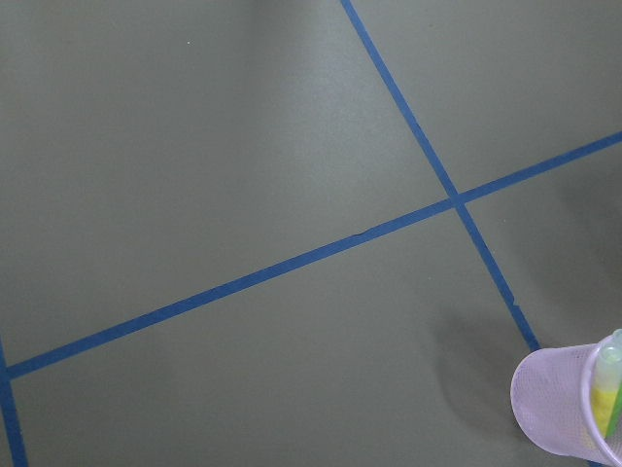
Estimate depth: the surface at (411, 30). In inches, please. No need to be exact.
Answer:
The depth is 19 in.
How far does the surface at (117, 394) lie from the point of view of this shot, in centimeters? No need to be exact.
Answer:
35 cm or so.
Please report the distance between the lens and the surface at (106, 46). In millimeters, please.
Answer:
The camera is 439 mm from the surface at (106, 46).
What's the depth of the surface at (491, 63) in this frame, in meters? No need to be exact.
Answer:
Around 0.47 m.
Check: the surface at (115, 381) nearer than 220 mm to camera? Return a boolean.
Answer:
false
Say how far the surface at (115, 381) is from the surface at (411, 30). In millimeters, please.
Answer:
Around 435 mm, point to point.
